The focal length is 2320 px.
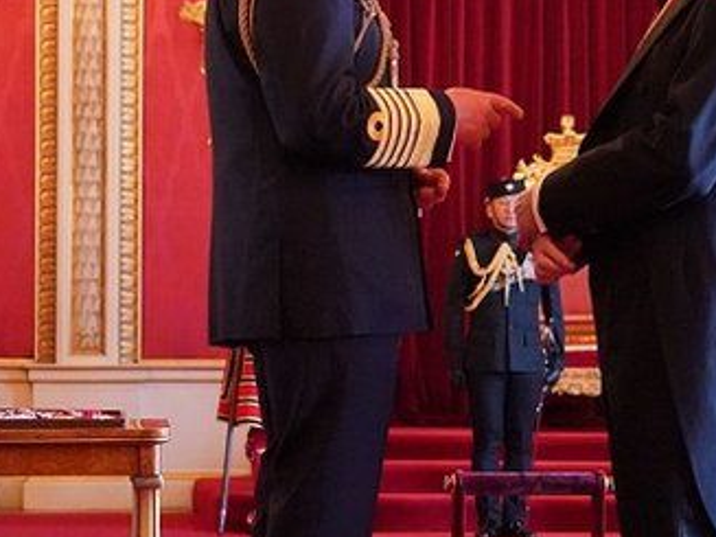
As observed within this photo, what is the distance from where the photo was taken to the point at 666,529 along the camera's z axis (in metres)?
3.18

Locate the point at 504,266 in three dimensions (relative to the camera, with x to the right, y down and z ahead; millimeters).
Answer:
(622, -9, 9833)

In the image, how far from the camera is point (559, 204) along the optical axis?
325cm

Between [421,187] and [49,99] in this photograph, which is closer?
[421,187]

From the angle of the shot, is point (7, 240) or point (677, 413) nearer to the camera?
point (677, 413)

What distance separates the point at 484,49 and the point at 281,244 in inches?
354

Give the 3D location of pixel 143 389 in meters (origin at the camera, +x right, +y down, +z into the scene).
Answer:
(-1.05, 0.59, 11.32)

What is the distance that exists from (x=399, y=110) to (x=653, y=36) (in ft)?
1.79

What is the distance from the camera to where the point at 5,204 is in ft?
37.2

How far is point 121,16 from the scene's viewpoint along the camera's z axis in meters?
11.3

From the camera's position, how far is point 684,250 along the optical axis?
3.21 meters

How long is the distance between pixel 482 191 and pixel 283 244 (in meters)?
8.97

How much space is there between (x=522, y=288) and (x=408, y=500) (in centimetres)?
113

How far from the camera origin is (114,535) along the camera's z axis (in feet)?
31.5

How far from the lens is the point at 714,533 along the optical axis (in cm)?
318

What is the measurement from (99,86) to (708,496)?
27.6 feet

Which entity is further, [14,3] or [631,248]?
[14,3]

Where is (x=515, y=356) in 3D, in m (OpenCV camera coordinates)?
(0.66, 0.37, 9.74)

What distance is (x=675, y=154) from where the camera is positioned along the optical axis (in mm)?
3119

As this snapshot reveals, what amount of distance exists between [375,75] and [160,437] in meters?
2.07

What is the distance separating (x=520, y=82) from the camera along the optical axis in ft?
39.3
